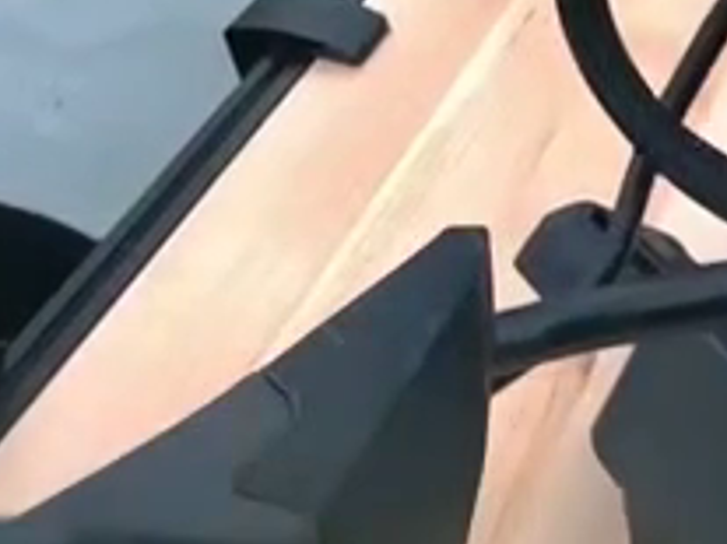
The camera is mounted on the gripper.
Query: Could you estimate how much farther the spot at pixel (33, 40) is from the camera than the spot at pixel (444, 450) in millimetres?
Result: 1873
Query: I need to know which of the spot at pixel (384, 493) and the spot at pixel (721, 138) is farther from the camera.
Result: spot at pixel (721, 138)
Query: Find the real distance, not the image one, between the spot at pixel (444, 450) and the spot at pixel (721, 138). (Unit: millimetres)
Result: 308
Query: camera to the spot at pixel (721, 507) distance pls
(Unit: millimetres)
Result: 171
Query: Tell me the distance from the viewpoint to the spot at pixel (215, 440). (Unit: millimetres)
Result: 69
Query: How far back from the lens is the spot at pixel (338, 443) in millimetres?
Result: 68
